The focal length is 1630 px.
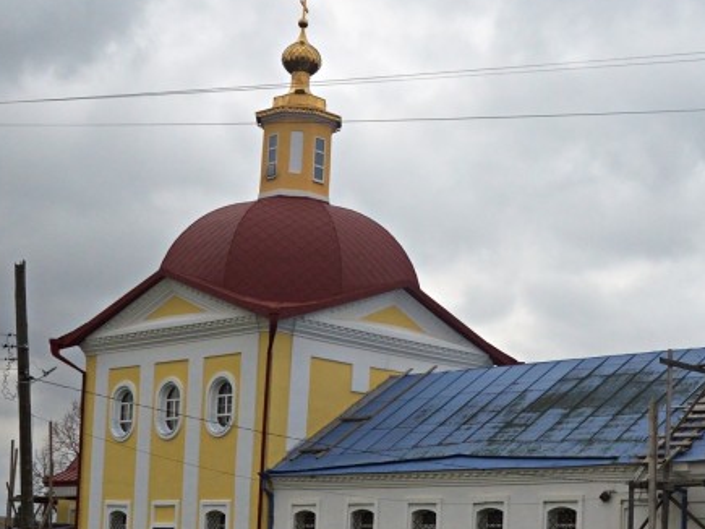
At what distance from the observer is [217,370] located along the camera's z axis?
36.1 m

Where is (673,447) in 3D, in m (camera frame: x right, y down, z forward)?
(5.14, 2.93, 26.08)

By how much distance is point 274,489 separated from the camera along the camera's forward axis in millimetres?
33894

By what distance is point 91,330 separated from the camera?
129 ft

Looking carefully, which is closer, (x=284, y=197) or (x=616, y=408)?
(x=616, y=408)

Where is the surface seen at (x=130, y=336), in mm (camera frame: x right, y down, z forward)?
(-5019, 1614, 38140)

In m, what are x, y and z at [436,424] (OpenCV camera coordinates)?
(1.68, 3.14, 32.55)

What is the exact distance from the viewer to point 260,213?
3722cm

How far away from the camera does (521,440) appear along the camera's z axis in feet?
97.4

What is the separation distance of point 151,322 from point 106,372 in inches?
80.5

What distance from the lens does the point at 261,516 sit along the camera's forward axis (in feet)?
111

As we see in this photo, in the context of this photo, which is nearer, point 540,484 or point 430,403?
point 540,484

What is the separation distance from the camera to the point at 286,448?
34.5 m

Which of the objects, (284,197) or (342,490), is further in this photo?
(284,197)

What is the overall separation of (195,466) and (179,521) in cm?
120

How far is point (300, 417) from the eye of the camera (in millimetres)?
34812

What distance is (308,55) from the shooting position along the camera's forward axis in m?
40.8

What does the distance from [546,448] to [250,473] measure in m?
7.92

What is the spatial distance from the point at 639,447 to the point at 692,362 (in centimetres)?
383

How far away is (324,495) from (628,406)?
22.2 feet

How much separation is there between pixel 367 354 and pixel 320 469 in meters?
4.16
